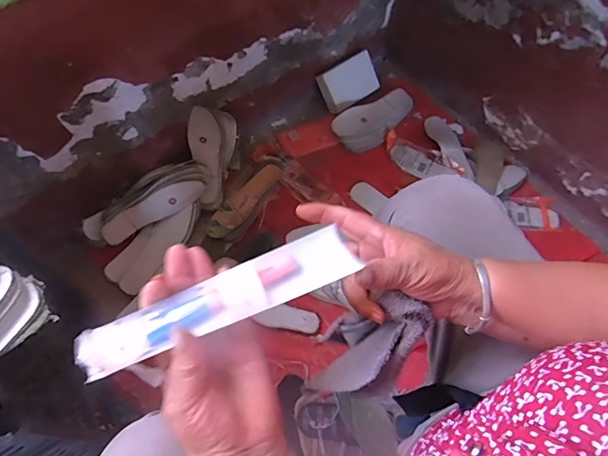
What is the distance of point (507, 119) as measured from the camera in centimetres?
104.7

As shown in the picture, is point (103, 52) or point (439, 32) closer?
point (103, 52)

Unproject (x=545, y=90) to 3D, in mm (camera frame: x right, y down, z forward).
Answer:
(506, -288, 931)

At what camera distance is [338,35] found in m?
1.061

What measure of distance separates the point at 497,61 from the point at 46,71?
0.890 m

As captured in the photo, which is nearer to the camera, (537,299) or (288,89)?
(537,299)

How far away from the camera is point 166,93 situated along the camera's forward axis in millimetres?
823

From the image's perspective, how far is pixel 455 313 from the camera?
374 mm

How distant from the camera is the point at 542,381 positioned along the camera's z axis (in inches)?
11.71

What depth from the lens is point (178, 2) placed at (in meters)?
0.705

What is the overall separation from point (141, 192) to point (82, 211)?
12.4cm

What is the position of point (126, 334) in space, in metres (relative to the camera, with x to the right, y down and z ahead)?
(-0.119, 0.071, 0.290)

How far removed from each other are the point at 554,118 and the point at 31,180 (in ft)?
3.407

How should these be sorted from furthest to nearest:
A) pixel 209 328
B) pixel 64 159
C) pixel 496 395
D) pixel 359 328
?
pixel 64 159 > pixel 359 328 > pixel 496 395 > pixel 209 328

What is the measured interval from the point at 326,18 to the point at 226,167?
0.401 meters

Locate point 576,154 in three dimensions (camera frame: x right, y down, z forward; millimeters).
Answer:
(583, -156, 952)

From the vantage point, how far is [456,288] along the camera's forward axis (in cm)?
34.9

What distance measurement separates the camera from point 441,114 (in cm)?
116.1

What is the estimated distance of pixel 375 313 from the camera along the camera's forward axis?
1.157 feet

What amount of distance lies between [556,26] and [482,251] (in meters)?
0.635

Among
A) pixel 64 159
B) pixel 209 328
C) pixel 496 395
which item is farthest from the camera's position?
pixel 64 159

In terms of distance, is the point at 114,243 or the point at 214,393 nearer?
the point at 214,393

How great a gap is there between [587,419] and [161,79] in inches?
30.71
